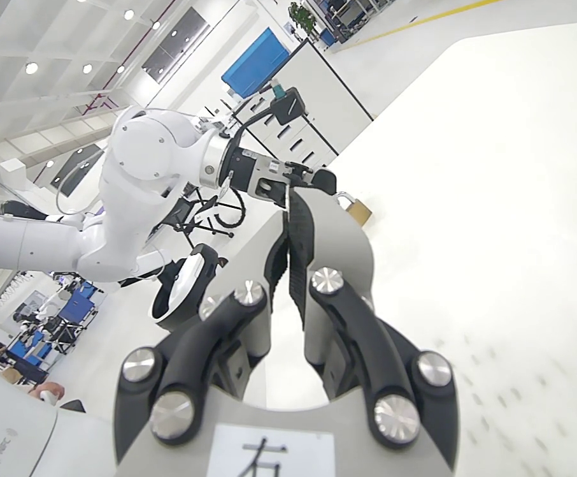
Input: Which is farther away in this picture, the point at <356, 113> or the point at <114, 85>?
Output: the point at <114, 85>
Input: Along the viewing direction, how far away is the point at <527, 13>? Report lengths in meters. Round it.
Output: 1.8 m
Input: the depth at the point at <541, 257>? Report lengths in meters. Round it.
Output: 0.2 m
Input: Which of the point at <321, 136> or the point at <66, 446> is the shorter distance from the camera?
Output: the point at <66, 446>
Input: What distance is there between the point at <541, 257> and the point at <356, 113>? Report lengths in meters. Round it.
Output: 2.2 m
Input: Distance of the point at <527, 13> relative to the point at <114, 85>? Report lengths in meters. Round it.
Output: 6.4 m
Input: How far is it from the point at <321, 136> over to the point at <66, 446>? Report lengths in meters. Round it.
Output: 2.2 m
